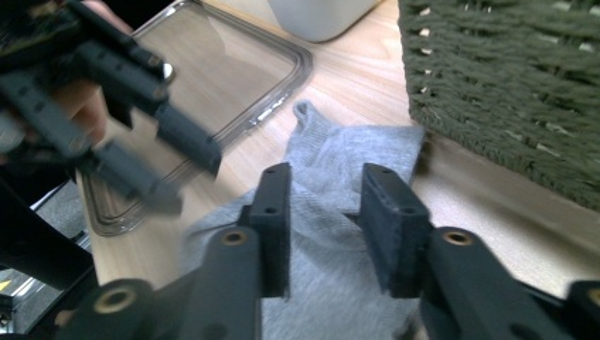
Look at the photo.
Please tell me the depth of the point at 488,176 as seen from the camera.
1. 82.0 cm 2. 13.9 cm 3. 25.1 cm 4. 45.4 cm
2.
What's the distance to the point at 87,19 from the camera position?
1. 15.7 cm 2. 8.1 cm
1.
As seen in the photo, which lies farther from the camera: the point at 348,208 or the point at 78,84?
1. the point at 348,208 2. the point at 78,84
2.
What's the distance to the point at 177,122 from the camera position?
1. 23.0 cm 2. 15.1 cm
2.
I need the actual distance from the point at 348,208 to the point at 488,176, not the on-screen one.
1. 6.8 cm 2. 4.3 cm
1.
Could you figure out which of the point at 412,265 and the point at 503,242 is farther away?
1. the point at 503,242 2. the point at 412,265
1.
